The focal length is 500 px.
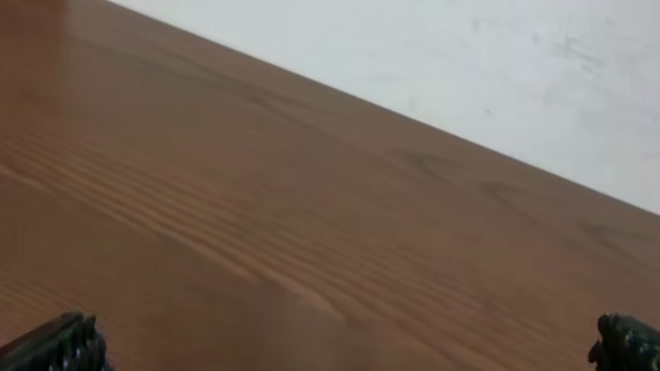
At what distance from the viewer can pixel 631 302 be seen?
1.385 ft

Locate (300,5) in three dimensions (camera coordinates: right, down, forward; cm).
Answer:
(-3.4, -21.5, 59.3)

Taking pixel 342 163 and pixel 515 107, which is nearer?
pixel 342 163

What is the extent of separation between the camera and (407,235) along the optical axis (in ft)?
1.366

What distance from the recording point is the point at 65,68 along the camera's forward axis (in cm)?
49.2

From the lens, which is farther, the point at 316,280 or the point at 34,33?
the point at 34,33

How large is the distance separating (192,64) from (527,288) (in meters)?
0.424

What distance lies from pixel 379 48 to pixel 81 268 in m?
0.409

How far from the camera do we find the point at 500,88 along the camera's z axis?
56.9 cm

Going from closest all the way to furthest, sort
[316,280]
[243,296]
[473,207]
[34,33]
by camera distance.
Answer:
[243,296]
[316,280]
[473,207]
[34,33]

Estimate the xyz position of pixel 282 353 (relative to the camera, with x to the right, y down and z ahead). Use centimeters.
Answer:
(-2.7, 9.6, 29.4)

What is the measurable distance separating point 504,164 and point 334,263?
1.002 ft

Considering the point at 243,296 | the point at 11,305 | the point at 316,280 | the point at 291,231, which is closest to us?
the point at 11,305

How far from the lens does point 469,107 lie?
0.590m

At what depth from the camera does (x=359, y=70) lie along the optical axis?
60.9cm

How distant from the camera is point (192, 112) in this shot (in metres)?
0.488

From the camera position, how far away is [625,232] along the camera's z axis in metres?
0.523

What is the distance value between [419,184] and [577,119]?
0.724 feet

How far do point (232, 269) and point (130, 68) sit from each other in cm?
29.5

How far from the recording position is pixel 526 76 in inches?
21.82

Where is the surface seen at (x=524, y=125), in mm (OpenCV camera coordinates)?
(231, -71, 580)

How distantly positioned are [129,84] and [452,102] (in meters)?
0.356

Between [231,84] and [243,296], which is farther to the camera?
[231,84]
